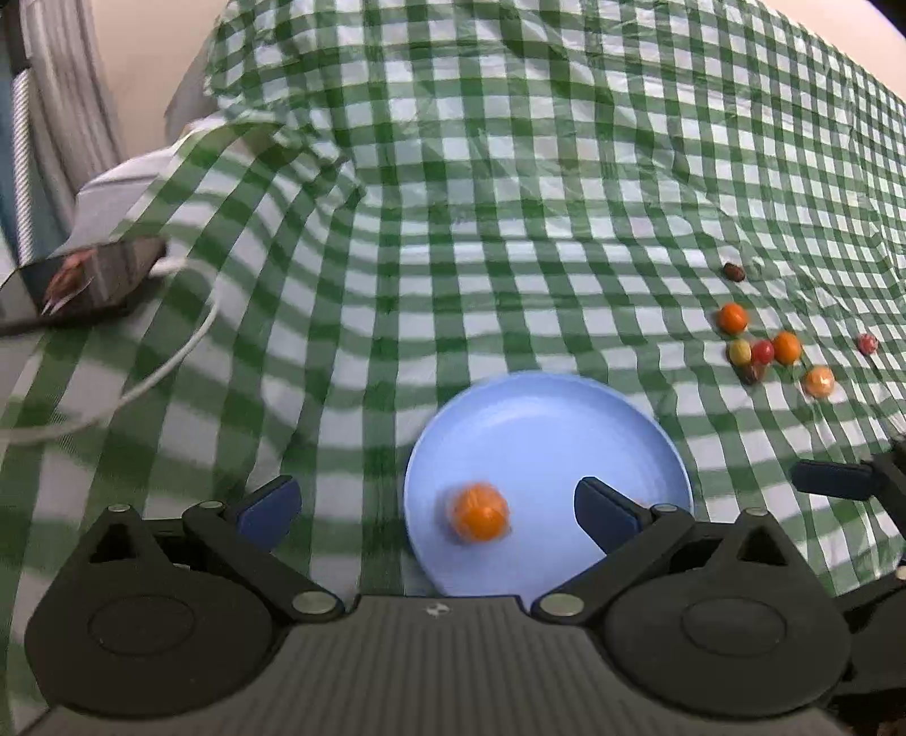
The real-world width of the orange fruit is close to 3.8 cm.
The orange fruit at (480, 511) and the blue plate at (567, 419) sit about 11.6 cm from each other.
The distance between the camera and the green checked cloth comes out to 50.4 cm.
